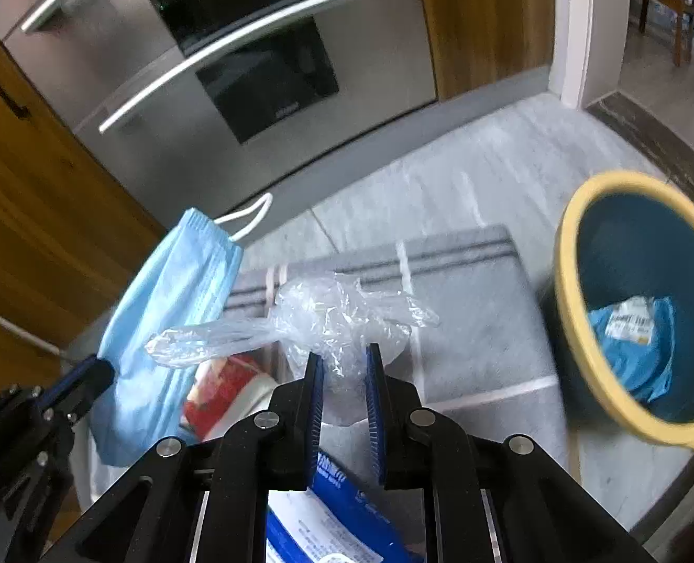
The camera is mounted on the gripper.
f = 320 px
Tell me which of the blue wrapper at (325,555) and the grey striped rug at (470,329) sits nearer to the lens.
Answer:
the blue wrapper
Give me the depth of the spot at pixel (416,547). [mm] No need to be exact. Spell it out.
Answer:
one hundred seventy-two millimetres
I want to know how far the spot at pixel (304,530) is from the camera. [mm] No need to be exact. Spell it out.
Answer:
one hundred sixty millimetres
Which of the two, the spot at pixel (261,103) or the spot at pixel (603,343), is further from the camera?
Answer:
the spot at pixel (261,103)
